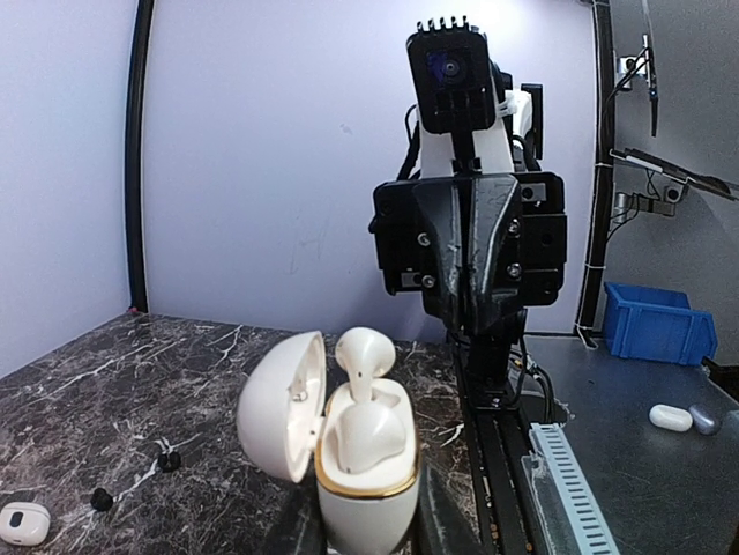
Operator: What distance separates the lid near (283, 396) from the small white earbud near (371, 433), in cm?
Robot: 1.9 cm
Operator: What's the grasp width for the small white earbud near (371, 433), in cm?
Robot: 1.3 cm
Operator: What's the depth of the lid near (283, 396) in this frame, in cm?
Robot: 7.7 cm
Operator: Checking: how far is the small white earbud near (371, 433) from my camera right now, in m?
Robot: 0.074 m
